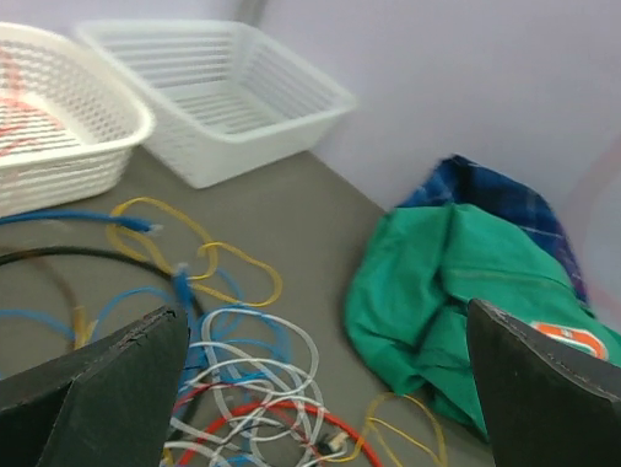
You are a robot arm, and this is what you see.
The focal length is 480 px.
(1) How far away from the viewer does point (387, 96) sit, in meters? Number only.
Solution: 0.747
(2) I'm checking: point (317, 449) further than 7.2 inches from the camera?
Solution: yep
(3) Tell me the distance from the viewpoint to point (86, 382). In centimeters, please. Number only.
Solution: 8.7
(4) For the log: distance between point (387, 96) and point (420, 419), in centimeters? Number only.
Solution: 48.5
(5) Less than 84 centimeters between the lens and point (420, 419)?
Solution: yep
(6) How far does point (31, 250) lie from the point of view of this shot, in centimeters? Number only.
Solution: 43.9
